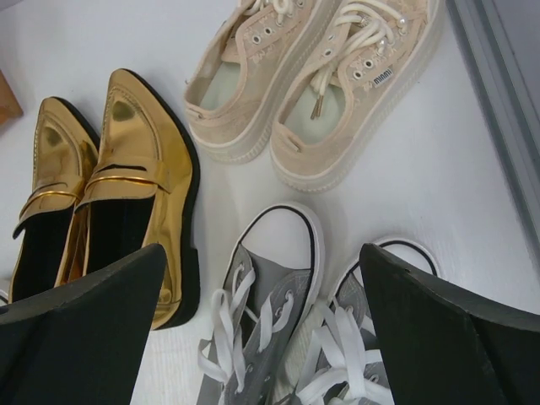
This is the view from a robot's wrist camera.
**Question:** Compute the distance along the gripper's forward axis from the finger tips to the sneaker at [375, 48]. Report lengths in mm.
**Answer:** 183 millimetres.

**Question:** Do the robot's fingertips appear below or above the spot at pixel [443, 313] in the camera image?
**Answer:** Above.

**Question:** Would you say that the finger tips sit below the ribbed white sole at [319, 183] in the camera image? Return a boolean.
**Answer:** True.

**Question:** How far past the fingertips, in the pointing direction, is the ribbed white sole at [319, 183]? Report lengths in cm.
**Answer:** 13.3 centimetres.

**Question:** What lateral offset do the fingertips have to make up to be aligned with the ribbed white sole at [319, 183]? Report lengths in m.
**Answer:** Right by 0.050 metres.

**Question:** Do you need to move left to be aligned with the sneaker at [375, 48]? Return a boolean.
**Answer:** False

